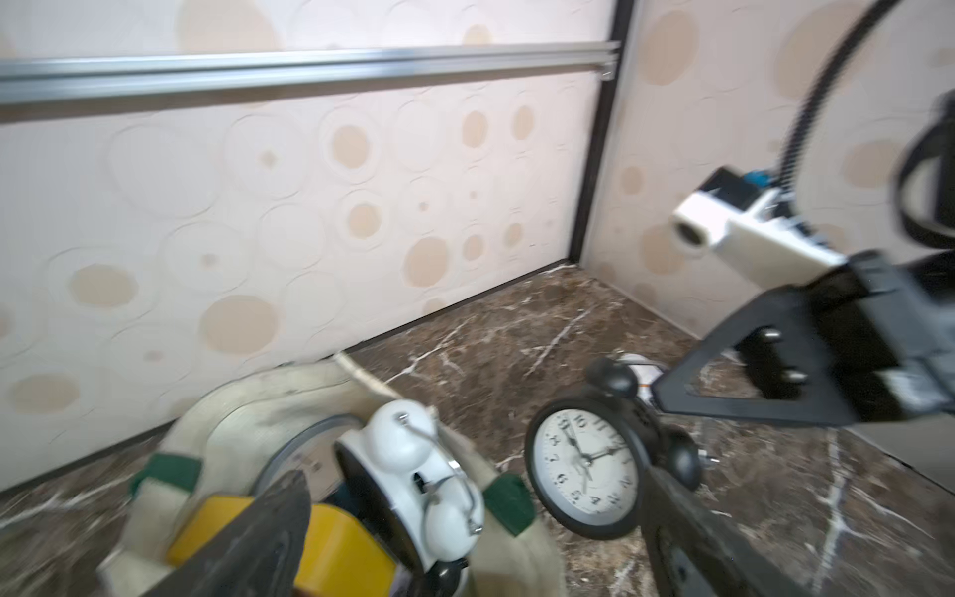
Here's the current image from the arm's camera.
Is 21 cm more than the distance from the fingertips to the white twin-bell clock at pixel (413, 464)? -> yep
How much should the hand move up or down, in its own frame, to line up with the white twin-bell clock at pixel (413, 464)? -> down by 11.0 cm
